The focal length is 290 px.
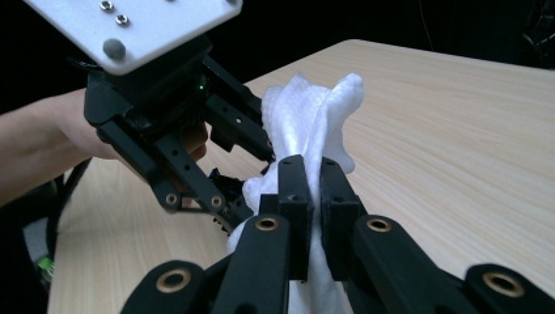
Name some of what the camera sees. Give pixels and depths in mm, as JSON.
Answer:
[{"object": "wipe", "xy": [314, 111], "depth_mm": 132}]

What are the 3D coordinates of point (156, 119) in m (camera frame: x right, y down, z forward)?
(-0.064, -0.020, 0.150)

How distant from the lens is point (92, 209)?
13.25 inches

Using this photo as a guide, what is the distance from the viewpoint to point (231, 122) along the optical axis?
168mm

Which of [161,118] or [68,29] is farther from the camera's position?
[161,118]

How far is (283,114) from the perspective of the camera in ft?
0.442

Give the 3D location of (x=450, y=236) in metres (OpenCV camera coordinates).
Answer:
(0.132, 0.060, 0.214)

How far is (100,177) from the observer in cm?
39.2

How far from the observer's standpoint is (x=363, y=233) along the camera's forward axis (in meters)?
0.065

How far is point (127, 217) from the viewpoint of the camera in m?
0.311

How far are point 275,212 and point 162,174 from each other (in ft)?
0.287

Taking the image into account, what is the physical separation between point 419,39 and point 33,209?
61.29 inches

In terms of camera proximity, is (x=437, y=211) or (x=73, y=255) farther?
(x=73, y=255)

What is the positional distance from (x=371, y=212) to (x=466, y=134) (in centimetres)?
15.1

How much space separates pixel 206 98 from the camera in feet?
0.558

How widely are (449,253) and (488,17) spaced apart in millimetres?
1502

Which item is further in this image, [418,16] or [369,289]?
[418,16]

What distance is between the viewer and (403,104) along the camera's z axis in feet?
1.230
